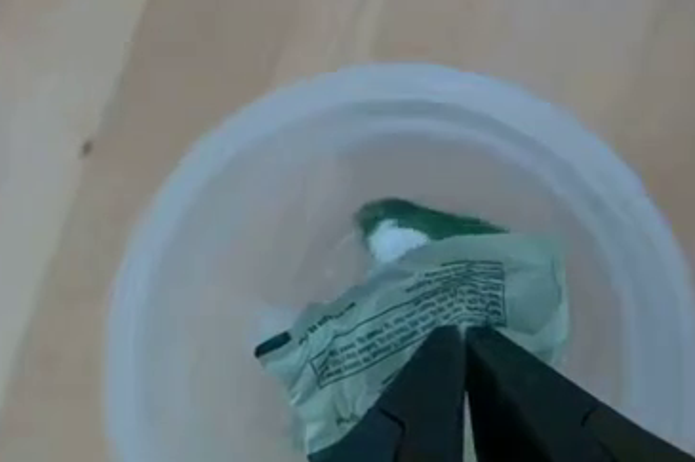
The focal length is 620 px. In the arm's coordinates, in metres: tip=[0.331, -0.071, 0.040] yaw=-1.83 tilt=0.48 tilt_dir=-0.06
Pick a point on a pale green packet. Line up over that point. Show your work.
Pale green packet: at (480, 280)
Where the gripper would land: (463, 335)
Offset right in the picture ~ 0.004 m
Offset up in the picture ~ 0.011 m
Picture right, in the arm's axes = (cos(yaw), sin(yaw)) = (cos(-1.83), sin(-1.83)) = (-0.256, -0.967)
Picture up, in the arm's axes = (-sin(yaw), cos(yaw)) = (0.967, -0.256)
Move = offset right * picture right + offset up * picture up = 0.004 * (-0.256, -0.967) + 0.011 * (0.967, -0.256) = (0.010, -0.007) m
Target = tip + move = (0.331, -0.071) + (0.010, -0.007) = (0.341, -0.078) m
Length of the move = sqrt(0.010**2 + (-0.007)**2) = 0.012 m
Lined up already (within 0.02 m)? 0.012 < 0.02, so yes
